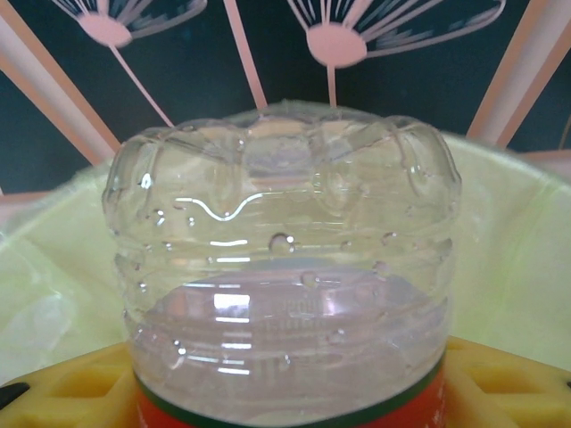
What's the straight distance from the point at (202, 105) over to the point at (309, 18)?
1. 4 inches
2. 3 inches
1.
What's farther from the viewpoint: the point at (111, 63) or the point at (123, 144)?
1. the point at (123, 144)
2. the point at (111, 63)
1.
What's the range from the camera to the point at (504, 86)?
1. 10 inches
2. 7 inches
1.
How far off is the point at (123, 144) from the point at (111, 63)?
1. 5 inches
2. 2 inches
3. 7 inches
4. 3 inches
4.
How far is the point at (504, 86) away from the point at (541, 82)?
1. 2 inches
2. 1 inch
2.
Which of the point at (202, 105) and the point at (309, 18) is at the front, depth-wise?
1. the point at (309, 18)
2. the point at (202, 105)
1.
